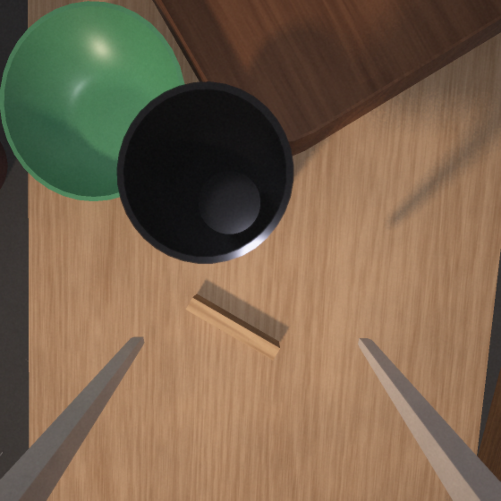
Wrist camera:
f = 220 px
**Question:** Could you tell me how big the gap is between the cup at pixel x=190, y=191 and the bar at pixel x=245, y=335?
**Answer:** 5 cm

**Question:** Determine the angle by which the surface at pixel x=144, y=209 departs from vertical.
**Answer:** 9 degrees

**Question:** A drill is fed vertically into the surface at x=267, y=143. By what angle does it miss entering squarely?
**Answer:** 81 degrees

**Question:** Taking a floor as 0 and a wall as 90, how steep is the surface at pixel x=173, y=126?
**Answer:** 81 degrees

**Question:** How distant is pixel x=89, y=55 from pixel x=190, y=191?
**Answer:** 12 cm

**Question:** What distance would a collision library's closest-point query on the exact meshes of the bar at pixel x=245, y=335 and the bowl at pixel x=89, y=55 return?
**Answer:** 8 cm

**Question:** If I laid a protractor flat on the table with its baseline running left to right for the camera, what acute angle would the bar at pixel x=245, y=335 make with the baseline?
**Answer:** 30 degrees

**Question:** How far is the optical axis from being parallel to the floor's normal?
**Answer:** 4 degrees

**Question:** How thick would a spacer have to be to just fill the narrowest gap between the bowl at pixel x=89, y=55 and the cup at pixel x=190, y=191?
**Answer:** 1 cm

